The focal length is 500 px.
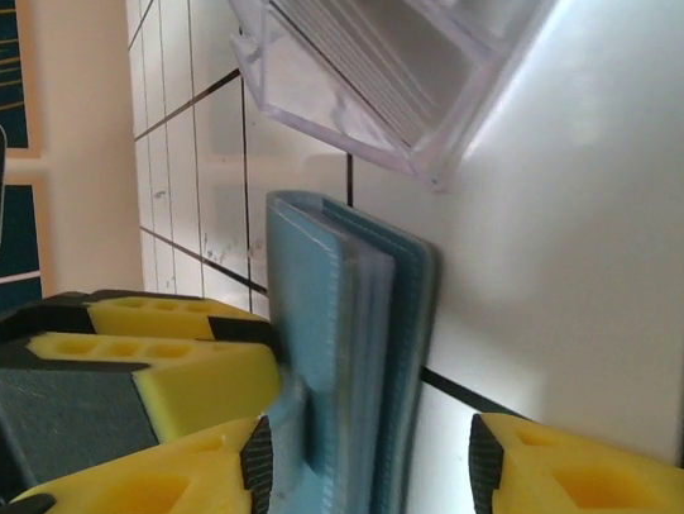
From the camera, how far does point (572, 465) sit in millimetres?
68

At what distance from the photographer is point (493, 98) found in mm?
96

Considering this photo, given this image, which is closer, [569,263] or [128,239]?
[569,263]

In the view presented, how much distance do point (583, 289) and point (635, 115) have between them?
0.094 feet

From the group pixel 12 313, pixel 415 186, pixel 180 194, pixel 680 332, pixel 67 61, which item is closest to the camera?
pixel 680 332

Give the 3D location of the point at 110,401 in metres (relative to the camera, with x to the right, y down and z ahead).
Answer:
(-0.054, 0.034, 0.119)

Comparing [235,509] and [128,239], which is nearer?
[235,509]

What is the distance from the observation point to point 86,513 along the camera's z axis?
6.2 cm

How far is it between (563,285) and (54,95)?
2.231ft

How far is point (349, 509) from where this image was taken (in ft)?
0.394

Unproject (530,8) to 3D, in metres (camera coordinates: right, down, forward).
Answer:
(0.033, -0.044, 0.086)

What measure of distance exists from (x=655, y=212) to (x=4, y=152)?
0.179m

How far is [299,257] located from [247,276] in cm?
12.4

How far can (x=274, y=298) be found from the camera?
0.160 meters

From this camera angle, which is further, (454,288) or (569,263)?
(454,288)

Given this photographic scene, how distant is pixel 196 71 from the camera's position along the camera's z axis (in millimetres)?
306

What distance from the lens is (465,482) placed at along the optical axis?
4.47 inches

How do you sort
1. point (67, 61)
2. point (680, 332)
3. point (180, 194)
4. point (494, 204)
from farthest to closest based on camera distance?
point (67, 61), point (180, 194), point (494, 204), point (680, 332)

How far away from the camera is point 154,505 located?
7.2 cm

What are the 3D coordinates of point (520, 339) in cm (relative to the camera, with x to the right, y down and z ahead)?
(3.5, 1.6, 9.6)

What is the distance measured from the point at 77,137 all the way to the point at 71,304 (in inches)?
21.35

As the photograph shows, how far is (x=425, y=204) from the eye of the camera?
11.9cm

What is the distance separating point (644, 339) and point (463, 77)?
60 millimetres
